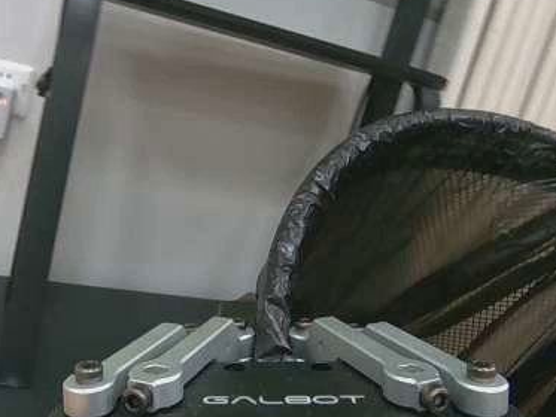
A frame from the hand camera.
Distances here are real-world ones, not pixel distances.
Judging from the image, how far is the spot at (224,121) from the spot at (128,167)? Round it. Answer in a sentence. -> It's about 19 cm.
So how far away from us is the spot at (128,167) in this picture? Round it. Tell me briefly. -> 102 cm from the camera.
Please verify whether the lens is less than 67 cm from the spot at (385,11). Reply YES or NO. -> NO
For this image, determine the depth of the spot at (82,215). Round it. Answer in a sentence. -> It's roughly 102 cm from the lens.
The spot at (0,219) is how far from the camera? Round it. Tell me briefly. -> About 98 cm from the camera.
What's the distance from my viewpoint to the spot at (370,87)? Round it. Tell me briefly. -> Estimated at 102 cm.
